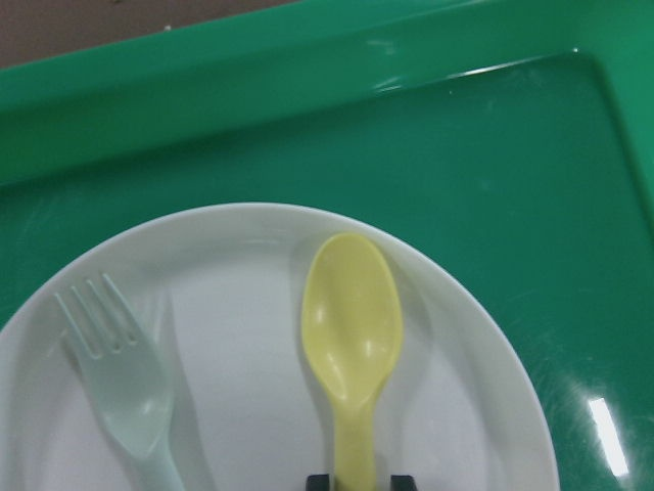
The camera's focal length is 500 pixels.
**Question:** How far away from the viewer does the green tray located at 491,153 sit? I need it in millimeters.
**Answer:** 189mm.

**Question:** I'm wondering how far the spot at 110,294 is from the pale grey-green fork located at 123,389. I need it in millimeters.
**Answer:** 32mm.

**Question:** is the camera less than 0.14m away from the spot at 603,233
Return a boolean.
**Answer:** False

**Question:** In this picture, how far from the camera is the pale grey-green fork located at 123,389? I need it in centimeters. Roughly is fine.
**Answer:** 16cm.

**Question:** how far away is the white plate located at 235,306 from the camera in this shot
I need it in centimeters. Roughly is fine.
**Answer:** 17cm.

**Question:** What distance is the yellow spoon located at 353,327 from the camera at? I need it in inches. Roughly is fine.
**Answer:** 7in.

